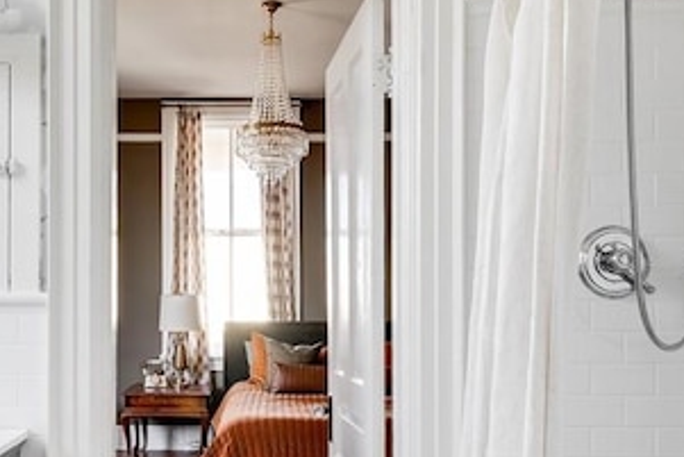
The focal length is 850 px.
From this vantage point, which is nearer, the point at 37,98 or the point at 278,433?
the point at 37,98

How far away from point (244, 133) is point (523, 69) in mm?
3579

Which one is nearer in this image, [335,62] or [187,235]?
[335,62]

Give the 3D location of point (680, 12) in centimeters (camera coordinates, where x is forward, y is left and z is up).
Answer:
(226, -82, 53)

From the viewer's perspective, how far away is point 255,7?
4743mm

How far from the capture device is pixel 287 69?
5984mm

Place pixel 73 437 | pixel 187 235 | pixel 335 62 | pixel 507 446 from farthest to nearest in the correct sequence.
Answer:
pixel 187 235 > pixel 335 62 > pixel 73 437 > pixel 507 446

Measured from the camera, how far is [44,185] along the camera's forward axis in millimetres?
2079

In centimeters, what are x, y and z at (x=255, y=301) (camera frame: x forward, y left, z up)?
(667, 69, -58)

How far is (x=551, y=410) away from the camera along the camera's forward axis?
152cm

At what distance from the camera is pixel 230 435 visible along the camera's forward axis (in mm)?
4178

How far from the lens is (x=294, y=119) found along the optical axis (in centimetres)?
506

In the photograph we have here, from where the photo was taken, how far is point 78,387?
6.51 feet

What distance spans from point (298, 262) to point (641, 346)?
463 centimetres

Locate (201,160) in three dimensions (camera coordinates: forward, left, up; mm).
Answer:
(6686, 1119, 533)

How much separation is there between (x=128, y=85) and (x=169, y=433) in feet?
8.81

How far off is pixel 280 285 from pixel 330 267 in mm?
3764

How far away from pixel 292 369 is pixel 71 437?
3.53 m

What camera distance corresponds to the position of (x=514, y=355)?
1553 mm

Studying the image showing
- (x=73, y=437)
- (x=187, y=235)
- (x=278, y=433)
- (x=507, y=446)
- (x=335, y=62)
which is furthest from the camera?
(x=187, y=235)

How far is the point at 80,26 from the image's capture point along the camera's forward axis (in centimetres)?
205

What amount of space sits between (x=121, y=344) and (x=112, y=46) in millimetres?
4726

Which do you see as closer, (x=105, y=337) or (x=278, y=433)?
(x=105, y=337)
